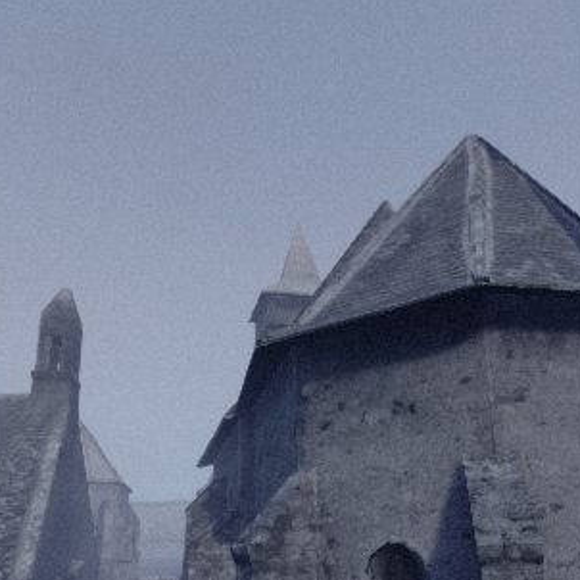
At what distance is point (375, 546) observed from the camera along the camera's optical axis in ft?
27.2

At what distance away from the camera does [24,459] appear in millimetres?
18739

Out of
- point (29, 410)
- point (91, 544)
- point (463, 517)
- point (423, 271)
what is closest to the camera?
point (463, 517)

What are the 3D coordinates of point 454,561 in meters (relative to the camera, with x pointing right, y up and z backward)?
(2.13, -3.53, -7.48)

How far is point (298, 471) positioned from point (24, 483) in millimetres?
11760

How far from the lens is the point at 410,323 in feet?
29.5

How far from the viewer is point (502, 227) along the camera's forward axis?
9.66 meters

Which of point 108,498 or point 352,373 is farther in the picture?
point 108,498

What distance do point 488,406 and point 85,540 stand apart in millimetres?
20930

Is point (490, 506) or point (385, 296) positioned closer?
point (490, 506)

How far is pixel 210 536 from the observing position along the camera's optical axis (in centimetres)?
1447

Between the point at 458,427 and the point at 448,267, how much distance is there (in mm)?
2400

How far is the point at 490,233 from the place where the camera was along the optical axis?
946cm

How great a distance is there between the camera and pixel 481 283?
303 inches

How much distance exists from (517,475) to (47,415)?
17817 millimetres

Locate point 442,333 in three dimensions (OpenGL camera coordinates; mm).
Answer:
(2172, -655, -8572)

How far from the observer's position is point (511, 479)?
283 inches

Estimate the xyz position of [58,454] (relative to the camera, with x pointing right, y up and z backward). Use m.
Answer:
(-7.14, -5.20, -18.90)

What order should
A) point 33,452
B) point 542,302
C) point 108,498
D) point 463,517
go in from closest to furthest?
point 463,517 < point 542,302 < point 33,452 < point 108,498

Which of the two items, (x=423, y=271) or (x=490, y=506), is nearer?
(x=490, y=506)

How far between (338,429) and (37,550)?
10.4 m

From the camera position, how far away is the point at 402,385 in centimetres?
876

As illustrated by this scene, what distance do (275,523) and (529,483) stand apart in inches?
141
